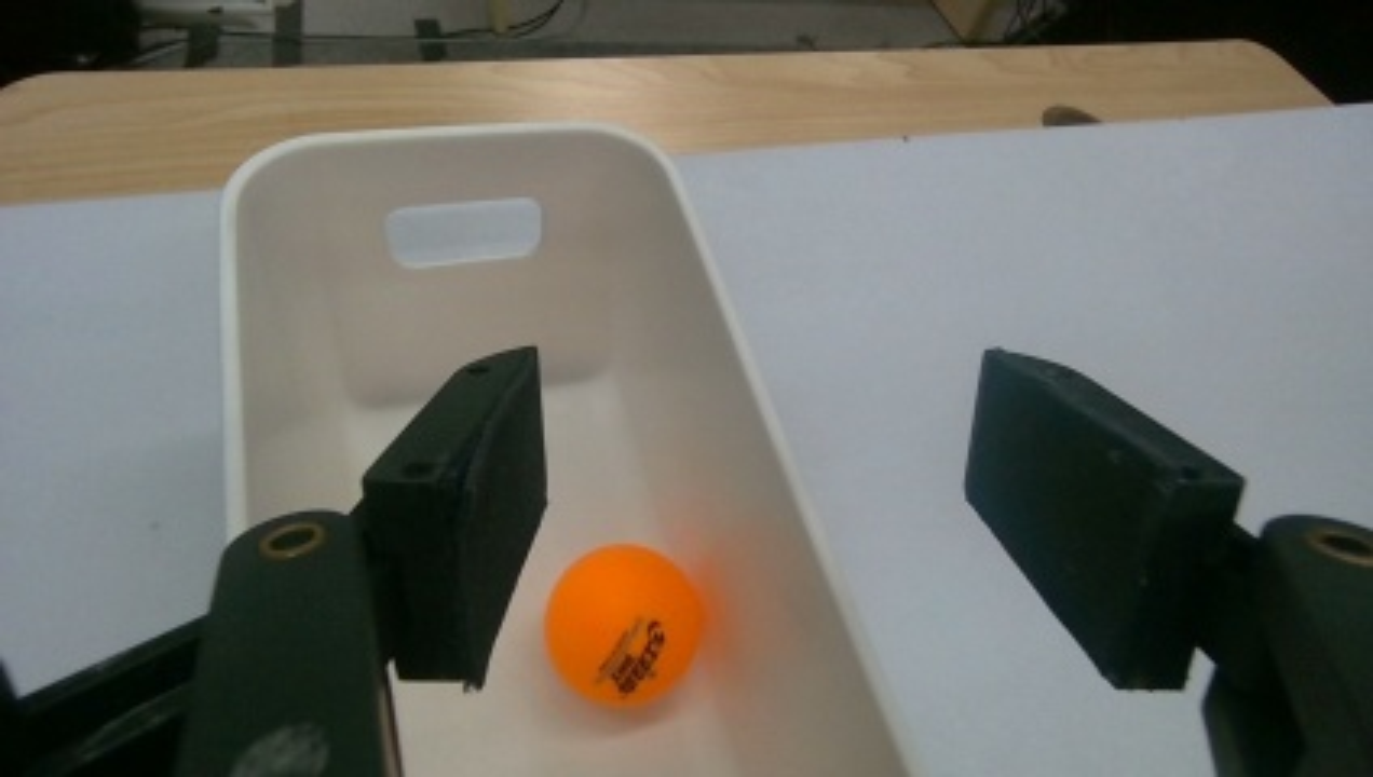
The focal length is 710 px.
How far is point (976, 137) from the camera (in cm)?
37.4
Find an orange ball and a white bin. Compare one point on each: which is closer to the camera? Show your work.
Orange ball: pixel (626, 613), depth ~ 18.0 cm
White bin: pixel (354, 328), depth ~ 20.3 cm
Compare the depths: 18.0 < 20.3
Closer: orange ball
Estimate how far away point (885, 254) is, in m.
0.314
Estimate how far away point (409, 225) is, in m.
0.276
